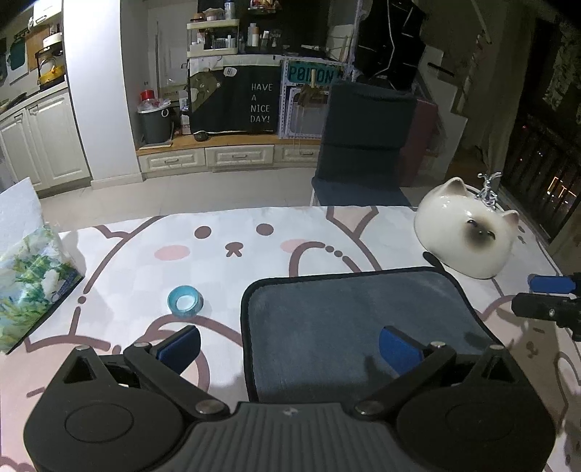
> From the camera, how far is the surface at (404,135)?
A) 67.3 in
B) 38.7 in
B)
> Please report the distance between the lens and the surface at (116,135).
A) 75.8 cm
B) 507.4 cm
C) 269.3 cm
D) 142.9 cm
D)
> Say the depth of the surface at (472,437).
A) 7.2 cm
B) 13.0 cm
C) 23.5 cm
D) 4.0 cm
D)
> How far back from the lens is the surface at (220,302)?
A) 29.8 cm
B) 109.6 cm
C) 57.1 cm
A)
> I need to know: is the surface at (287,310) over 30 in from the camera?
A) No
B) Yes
A)
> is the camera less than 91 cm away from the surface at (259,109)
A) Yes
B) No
B)
